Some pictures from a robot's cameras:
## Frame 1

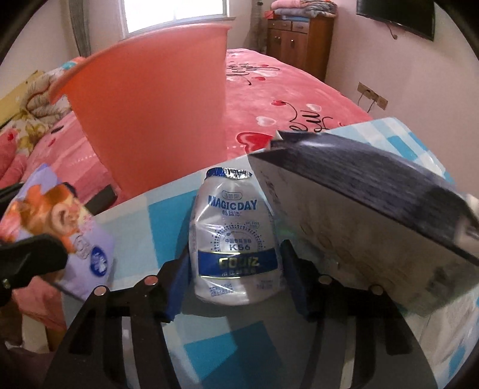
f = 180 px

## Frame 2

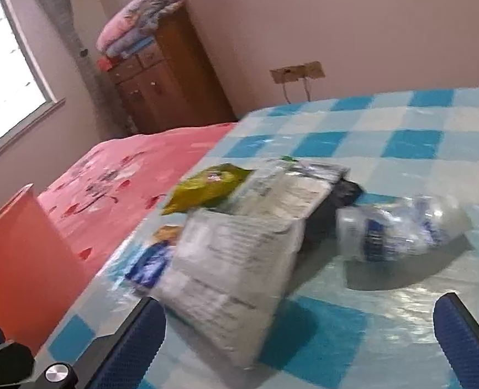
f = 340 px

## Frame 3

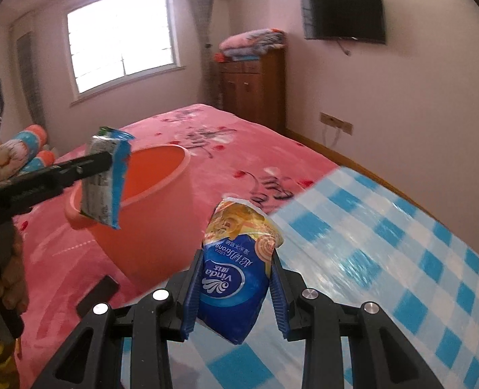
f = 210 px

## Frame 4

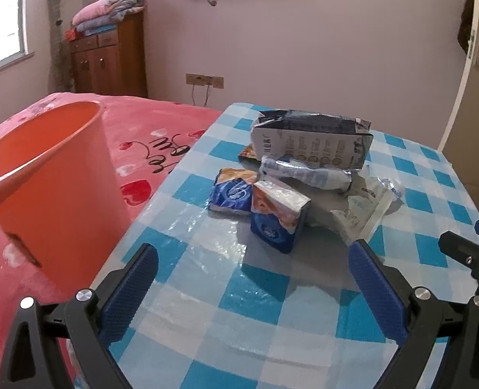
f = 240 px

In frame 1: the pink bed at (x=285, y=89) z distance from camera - 547 mm
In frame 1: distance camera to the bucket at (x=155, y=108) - 130 mm
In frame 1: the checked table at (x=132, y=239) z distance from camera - 127 mm
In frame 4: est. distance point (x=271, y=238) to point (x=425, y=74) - 1513 mm
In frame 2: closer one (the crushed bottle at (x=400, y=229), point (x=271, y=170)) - the crushed bottle at (x=400, y=229)
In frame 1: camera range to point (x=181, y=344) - 87 mm
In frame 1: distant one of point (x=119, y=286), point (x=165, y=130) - point (x=165, y=130)
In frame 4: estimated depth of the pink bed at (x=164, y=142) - 636 mm
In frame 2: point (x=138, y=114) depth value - 2630 mm
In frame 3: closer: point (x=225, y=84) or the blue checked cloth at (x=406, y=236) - the blue checked cloth at (x=406, y=236)
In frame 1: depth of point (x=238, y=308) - 103 mm
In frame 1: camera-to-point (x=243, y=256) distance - 97 mm
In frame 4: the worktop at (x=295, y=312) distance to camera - 200 mm
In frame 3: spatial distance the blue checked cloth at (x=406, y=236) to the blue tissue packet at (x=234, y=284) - 367 mm
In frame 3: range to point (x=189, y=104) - 2581 mm
